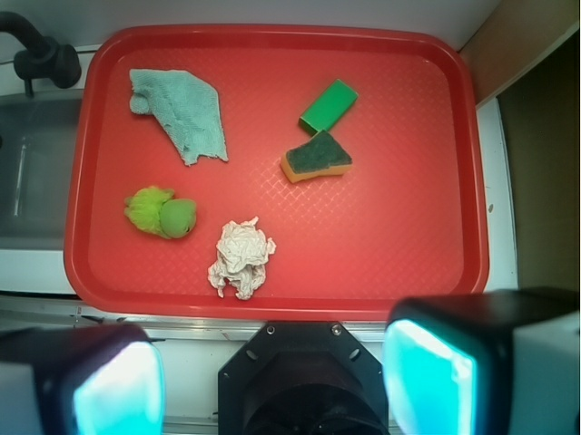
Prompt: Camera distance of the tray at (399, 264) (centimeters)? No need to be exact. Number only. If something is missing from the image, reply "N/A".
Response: 28

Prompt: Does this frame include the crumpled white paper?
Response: Yes

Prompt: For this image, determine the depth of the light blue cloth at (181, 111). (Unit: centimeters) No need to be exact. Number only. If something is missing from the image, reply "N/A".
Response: 29

